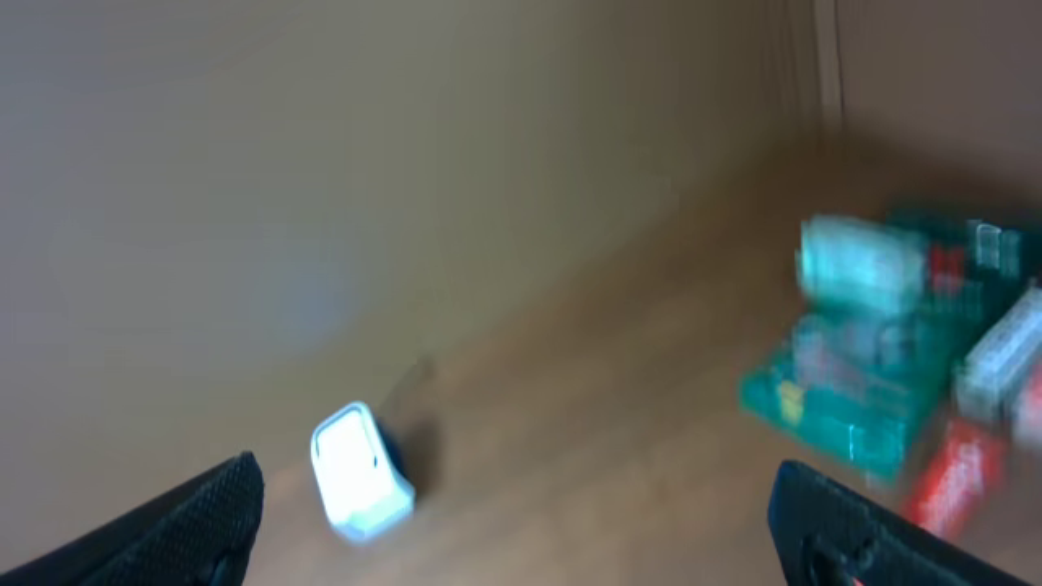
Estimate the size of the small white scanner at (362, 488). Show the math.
Physical size ≈ 14.6 cm
Opposite edges: (325, 422), (385, 529)
Apparent size = √((385 - 325)² + (529 - 422)²) = 123 px
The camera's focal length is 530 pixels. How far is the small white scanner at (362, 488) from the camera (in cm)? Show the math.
Depth = focal length × physical size / apparent size = 530 × 14.6 / 123 = 62.9 cm
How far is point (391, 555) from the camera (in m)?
0.596
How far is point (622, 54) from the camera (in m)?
0.612
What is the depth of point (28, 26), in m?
0.437
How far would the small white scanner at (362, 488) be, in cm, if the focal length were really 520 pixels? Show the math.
Depth = focal length × physical size / apparent size = 520 × 14.6 / 123 = 61.7 cm
